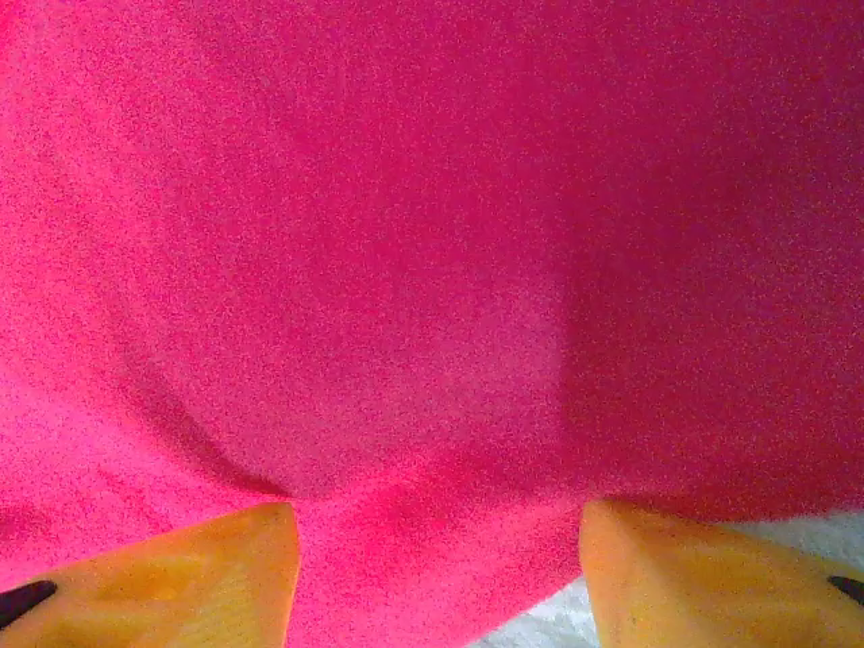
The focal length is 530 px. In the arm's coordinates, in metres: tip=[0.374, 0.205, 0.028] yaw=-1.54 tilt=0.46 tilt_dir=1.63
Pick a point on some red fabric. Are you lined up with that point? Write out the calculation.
Red fabric: at (405, 297)
Going straight down, the gripper lands at: (449, 508)
Offset right in the picture ≈ -0.009 m
Offset up in the picture ≈ 0.040 m
Picture right, in the arm's axes = (cos(yaw), sin(yaw)) = (cos(-1.54), sin(-1.54)) = (0.031, -1.000)
Picture up, in the arm's axes = (-sin(yaw), cos(yaw)) = (1.000, 0.031)
Move = offset right × picture right + offset up × picture up = -0.009 × (0.031, -1.000) + 0.040 × (1.000, 0.031) = (0.040, 0.010) m
New position = tip + move = (0.374, 0.205) + (0.040, 0.010) = (0.414, 0.215) m
Length of the move = √(0.040² + 0.010²) = 0.041 m
Lined up (within 0.02 m)? 0.041 ≥ 0.02, so no
